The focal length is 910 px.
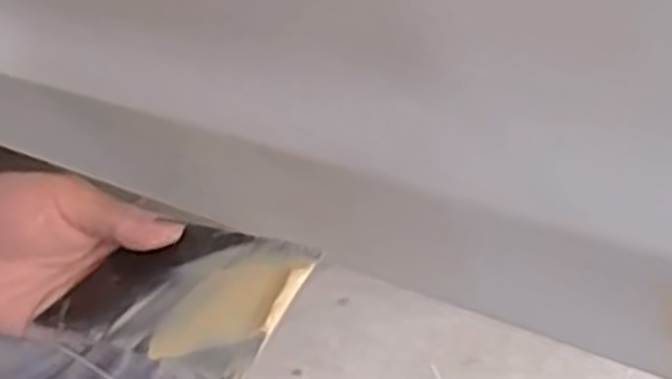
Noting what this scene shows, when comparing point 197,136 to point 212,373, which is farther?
point 197,136

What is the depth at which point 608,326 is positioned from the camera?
413mm

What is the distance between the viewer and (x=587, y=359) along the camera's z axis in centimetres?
78.6

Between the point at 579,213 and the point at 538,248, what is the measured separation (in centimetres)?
3.6

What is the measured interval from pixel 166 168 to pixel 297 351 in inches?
13.92

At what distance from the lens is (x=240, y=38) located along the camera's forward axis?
482 millimetres

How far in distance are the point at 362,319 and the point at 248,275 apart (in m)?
0.481

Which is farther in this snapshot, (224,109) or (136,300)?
(224,109)

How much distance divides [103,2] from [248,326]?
237mm

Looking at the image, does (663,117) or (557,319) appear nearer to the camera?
(663,117)

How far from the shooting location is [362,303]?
906 mm

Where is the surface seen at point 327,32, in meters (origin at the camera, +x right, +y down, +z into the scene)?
(-0.004, -0.075, 0.443)

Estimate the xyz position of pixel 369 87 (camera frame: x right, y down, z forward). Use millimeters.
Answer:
(16, -48, 429)

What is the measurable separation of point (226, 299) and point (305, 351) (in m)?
0.460

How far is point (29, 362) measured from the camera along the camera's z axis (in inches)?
18.24

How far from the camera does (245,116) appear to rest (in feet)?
1.589

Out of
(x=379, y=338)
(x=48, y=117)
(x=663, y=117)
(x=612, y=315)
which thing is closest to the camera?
(x=663, y=117)

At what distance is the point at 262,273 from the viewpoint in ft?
1.367

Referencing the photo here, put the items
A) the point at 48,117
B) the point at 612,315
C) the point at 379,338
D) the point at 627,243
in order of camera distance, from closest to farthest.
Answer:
1. the point at 627,243
2. the point at 612,315
3. the point at 48,117
4. the point at 379,338

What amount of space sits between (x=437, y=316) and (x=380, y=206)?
44.4cm

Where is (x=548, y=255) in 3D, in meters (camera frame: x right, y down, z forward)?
(0.095, 0.029, 0.401)

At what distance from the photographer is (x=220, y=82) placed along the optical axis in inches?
19.38

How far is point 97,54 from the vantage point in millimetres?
549
